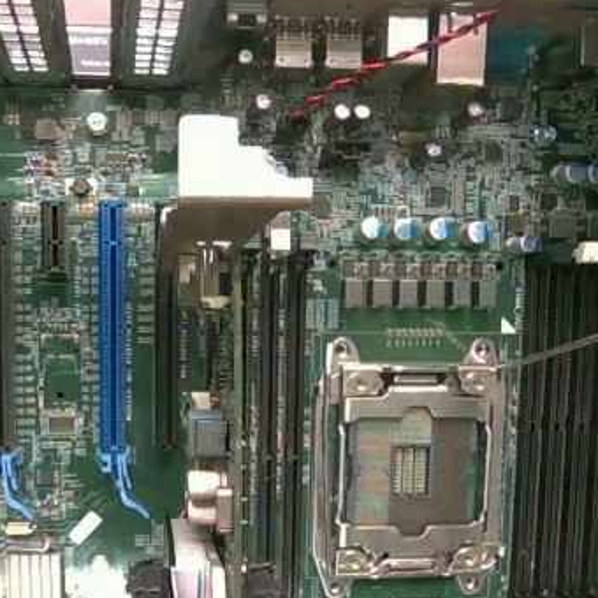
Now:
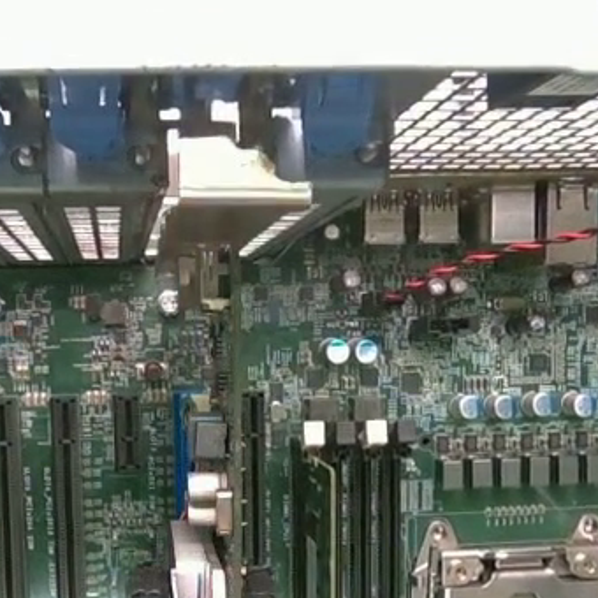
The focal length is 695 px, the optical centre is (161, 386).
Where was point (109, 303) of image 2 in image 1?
[42, 121]
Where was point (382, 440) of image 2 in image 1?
[286, 247]
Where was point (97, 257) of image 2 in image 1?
[27, 68]
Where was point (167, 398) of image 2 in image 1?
[94, 212]
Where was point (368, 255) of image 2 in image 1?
[283, 87]
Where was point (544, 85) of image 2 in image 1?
out of view
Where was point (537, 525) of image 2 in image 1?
[433, 347]
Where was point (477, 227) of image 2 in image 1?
[378, 53]
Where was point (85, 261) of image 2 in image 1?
[18, 75]
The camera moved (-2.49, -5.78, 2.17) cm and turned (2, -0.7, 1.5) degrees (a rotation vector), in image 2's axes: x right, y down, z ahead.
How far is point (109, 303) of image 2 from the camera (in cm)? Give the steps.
Same point in image 1: (42, 121)
Lens distortion: small
With the camera's turn undone = (42, 121) rotated by (-2, 0.7, -1.5) degrees = (46, 152)
Disparity in y = 152 - 303 = -151 px
Pixels from centre = 152 - 386 = -234 px
Depth = (focal length * move down - pixels from centre * move ahead) / disparity = (695 * (-5.78) - (-234) * 2.17) / (-151) = (-4017.1 - (-507.78)) / (-151) = -3509.32 / (-151) = 23.2 cm
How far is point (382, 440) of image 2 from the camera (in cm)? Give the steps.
Same point in image 1: (286, 247)
Lens distortion: small
With the camera's turn undone = (286, 247) rotated by (-2, 0.7, -1.5) degrees = (291, 268)
Disparity in y = 268 - 440 = -172 px
Pixels from centre = 268 - 386 = -118 px
Depth = (focal length * move down - pixels from centre * move ahead) / disparity = (695 * (-5.78) - (-118) * 2.17) / (-172) = (-4017.1 - (-256.06)) / (-172) = -3761.04 / (-172) = 21.9 cm
